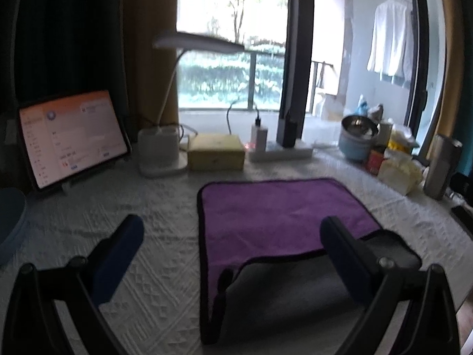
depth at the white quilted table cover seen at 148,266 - 21 centimetres.
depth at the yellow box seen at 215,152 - 43 centimetres.
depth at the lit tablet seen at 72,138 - 34 centimetres.
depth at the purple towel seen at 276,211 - 33 centimetres.
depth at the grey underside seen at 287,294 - 18 centimetres.
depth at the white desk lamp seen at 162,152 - 44 centimetres.
